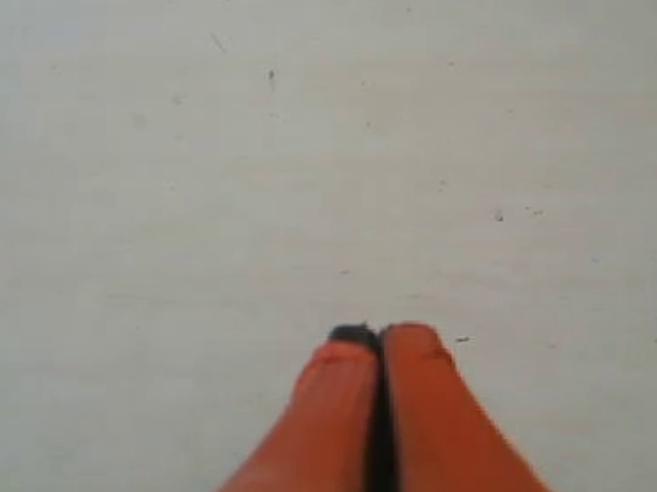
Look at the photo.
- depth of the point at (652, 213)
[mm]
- 403 mm
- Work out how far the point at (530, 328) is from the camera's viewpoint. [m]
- 0.357 m
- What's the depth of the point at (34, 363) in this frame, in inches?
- 14.3 in
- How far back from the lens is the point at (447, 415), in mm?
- 93 mm
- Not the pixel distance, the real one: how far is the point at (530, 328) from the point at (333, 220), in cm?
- 10.9 cm
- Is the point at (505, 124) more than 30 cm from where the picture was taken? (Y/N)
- Y
